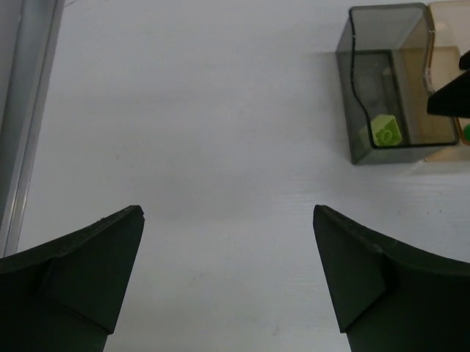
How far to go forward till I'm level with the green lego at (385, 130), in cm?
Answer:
15.1 cm
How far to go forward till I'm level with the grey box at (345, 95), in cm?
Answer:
20.5 cm
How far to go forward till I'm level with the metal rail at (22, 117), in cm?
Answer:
20.4 cm
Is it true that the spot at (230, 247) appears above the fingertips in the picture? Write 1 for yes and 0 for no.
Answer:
0
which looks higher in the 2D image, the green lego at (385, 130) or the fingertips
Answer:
the green lego at (385, 130)
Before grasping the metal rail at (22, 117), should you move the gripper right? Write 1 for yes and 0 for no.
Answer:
0
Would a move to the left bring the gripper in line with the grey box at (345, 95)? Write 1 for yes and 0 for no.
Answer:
0
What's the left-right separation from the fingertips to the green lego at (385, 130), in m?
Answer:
right 0.164 m
